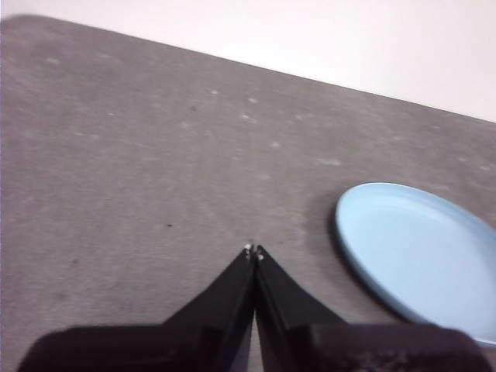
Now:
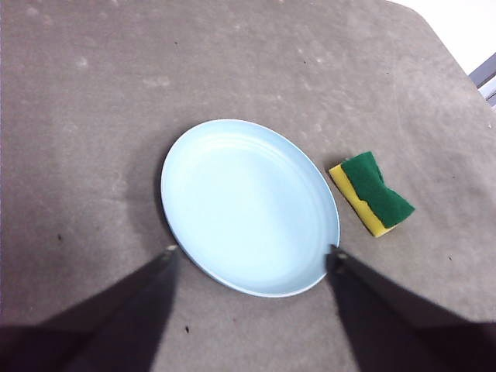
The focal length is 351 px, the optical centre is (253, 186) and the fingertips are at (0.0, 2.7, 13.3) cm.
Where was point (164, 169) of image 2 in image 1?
[338, 211]
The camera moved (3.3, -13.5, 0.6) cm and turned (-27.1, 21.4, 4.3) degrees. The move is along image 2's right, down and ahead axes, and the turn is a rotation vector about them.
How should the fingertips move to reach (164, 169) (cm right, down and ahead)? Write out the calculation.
In image 1: (338, 211)
Lens distortion: small
Without the rotation = (338, 211) rotated by (27.1, -21.4, -4.3) degrees = (199, 34)
Disparity in y = 34 - 169 = -135 px
Pixels from centre = 34 - 186 = -152 px
Depth = (focal length × move down - pixels from centre × move ahead) / disparity = (351 × (-13.5) - (-152) × 0.6) / (-135) = (-4738.5 - (-91.2)) / (-135) = -4647.3 / (-135) = 34.4 cm
Right of the camera = (x - centre x) × depth / focal length = (164 - 253) × 34.4 / 351 = -8.7 cm
Down from the camera = (y - centre y) × depth / focal length = (169 - 186) × 34.4 / 351 = -1.7 cm
Offset = (right, down, depth) - fingertips = (-8.7, -1.7, 34.4) - (0.0, 2.7, 13.3) = (-8.7, -4.4, 21.1) cm
Is that point where the fingertips would close? no
